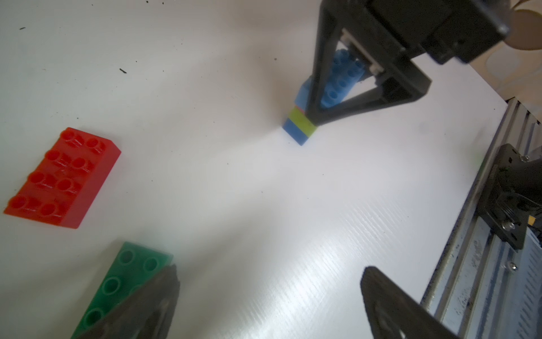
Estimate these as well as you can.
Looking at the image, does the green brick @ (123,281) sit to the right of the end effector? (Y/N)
N
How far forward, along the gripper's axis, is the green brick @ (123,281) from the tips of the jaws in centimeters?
1.5 centimetres
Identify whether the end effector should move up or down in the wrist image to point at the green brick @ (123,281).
Down
